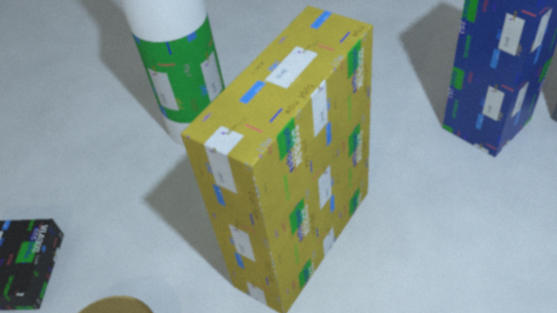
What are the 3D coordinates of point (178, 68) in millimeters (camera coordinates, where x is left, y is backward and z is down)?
(98, -554, -86)

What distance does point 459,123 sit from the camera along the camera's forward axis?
59.6 cm

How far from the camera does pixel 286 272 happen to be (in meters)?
0.458

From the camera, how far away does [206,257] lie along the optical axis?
0.545m

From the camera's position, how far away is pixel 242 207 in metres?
0.386

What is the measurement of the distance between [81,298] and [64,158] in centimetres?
18.9

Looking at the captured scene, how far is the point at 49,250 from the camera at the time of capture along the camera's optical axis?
1.802ft

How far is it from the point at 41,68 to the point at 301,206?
499 mm

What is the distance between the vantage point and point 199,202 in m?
0.590

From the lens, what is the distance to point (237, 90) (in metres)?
0.383

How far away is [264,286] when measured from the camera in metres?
0.472

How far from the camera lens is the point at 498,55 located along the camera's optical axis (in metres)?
0.504

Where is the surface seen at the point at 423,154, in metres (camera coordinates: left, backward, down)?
(-0.157, -0.601, -0.002)

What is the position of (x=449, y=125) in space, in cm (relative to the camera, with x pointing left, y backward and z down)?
(-18.7, -61.0, -3.4)
